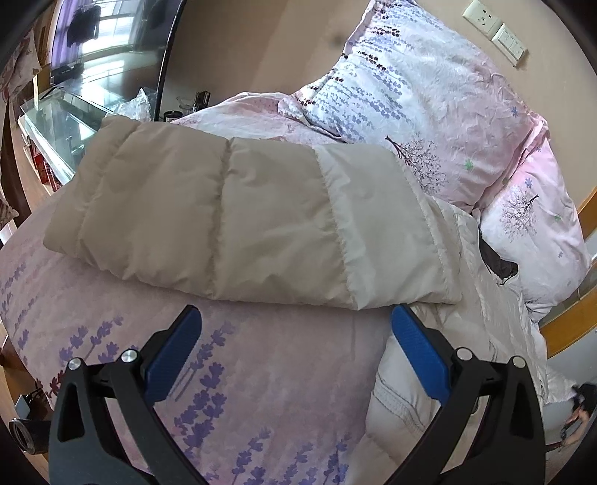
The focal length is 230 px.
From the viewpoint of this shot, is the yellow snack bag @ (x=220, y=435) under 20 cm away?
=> Not in this picture.
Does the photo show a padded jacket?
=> Yep.
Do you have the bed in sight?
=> Yep.
